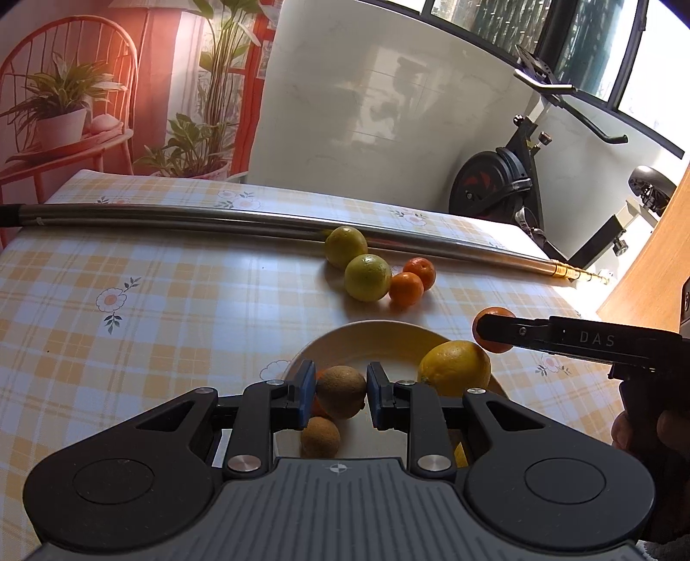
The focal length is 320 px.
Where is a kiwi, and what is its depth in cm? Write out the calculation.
Location: (340, 392)
Endpoints: (341, 365), (341, 420)
Size in the image = 420 - 365 = 55 px
Real size ≈ 2.4 cm
Depth = focal length * real size / size in the image = 320 * 2.4 / 55 = 14.0 cm
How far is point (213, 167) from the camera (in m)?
1.007
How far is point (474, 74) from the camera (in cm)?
117.3
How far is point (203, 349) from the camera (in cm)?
24.0
